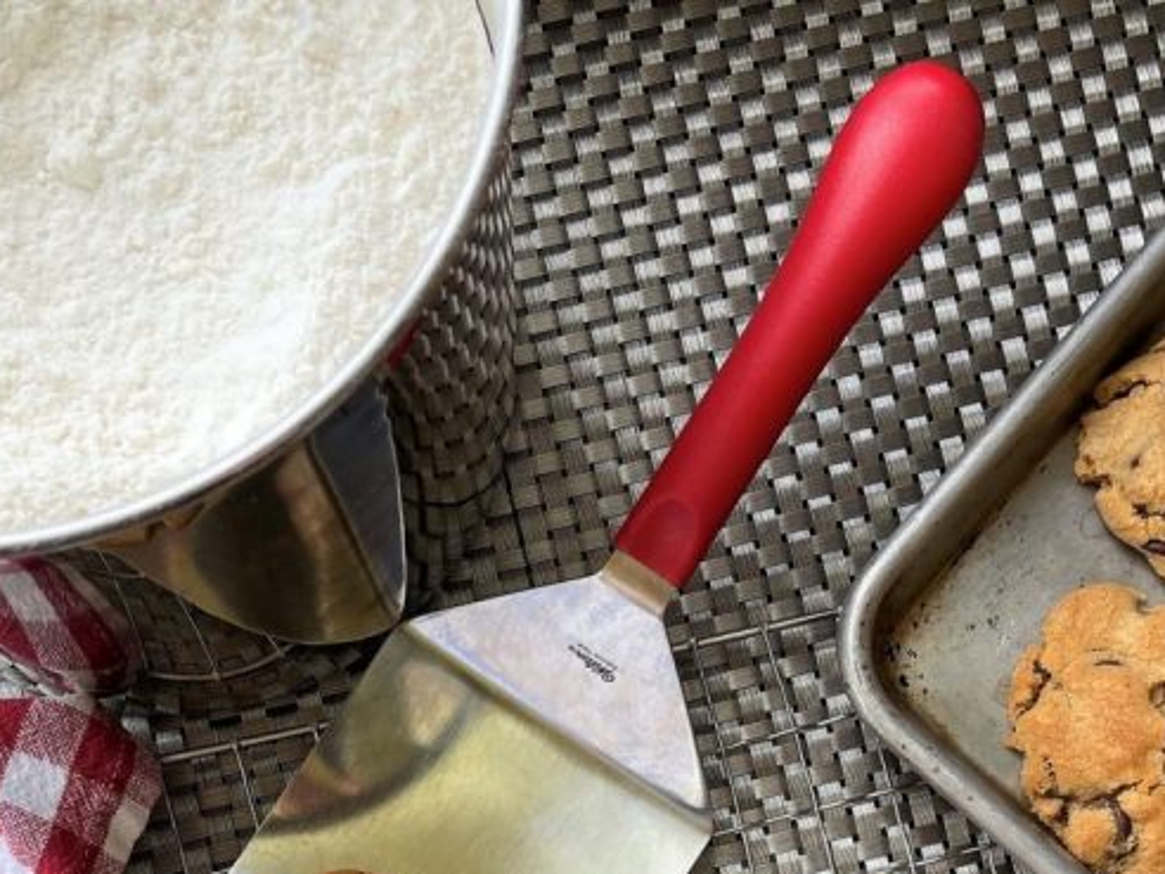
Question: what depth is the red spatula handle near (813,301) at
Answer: 64.1 cm

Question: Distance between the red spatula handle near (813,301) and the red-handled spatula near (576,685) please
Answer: 10.7 cm

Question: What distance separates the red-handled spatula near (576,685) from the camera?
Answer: 69.6 cm

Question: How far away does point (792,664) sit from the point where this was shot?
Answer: 72.6 cm

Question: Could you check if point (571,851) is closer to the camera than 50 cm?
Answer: nope

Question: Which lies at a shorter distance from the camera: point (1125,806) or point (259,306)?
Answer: point (259,306)

